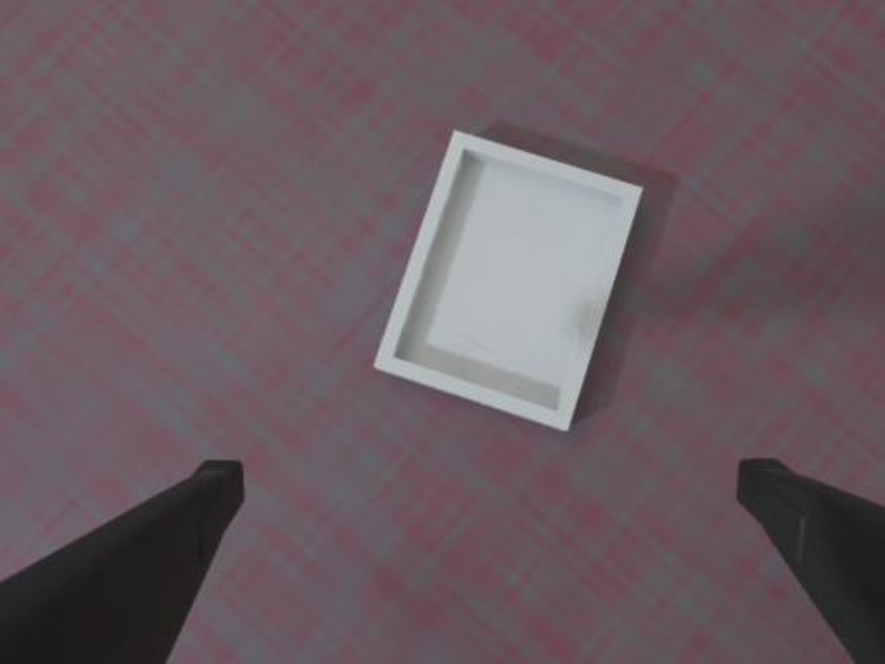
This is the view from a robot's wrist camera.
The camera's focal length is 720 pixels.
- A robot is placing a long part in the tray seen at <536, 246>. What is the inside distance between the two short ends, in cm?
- 6.4 centimeters
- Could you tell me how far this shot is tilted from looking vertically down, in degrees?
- 7°
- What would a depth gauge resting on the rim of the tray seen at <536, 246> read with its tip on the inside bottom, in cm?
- 0.8 centimeters
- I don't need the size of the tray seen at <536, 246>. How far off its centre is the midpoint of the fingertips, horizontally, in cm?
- 5.3 centimeters
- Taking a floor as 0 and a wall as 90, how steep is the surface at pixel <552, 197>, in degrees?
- 0°
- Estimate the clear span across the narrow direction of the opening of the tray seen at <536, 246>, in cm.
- 4.8 centimeters
